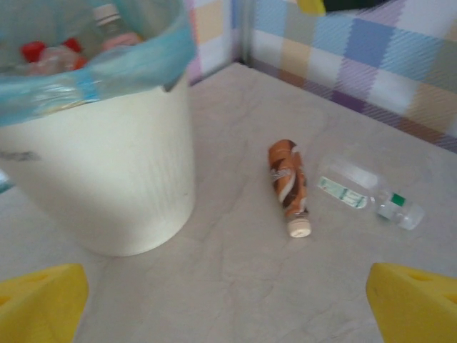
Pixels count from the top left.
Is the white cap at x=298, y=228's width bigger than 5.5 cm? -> No.
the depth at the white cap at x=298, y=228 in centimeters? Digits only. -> 41.2
